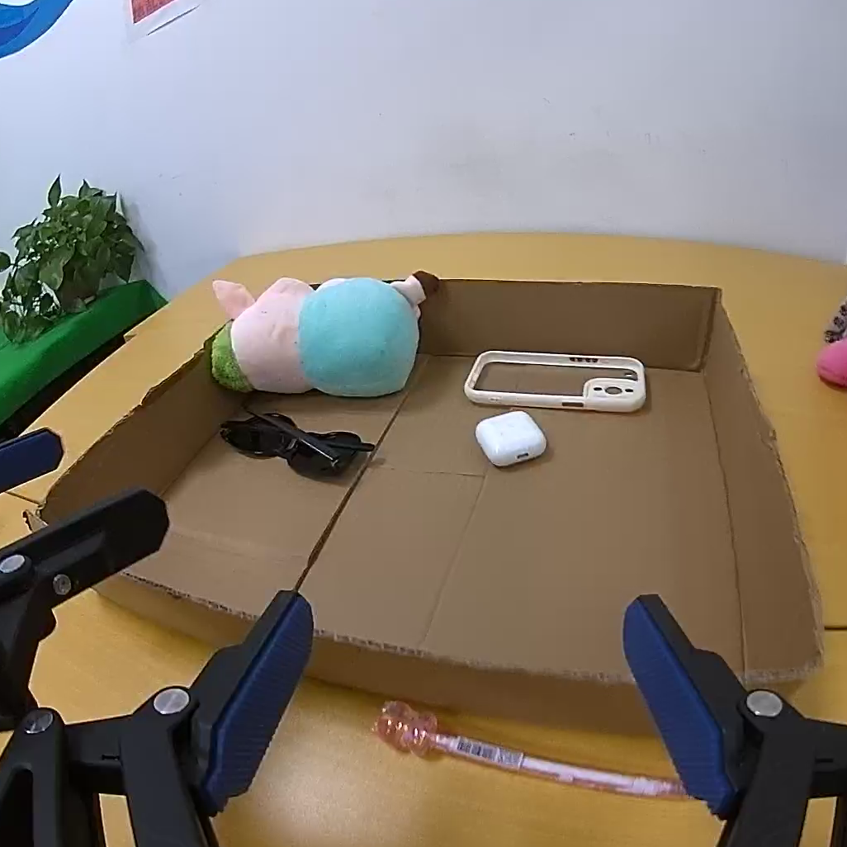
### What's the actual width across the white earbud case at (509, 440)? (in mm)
43 mm

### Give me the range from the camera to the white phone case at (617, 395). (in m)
0.395 m

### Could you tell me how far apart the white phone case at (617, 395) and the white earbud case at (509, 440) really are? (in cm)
11.1 cm

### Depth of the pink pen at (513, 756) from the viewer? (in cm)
19.6 cm

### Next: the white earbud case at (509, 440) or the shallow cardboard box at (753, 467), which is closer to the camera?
the shallow cardboard box

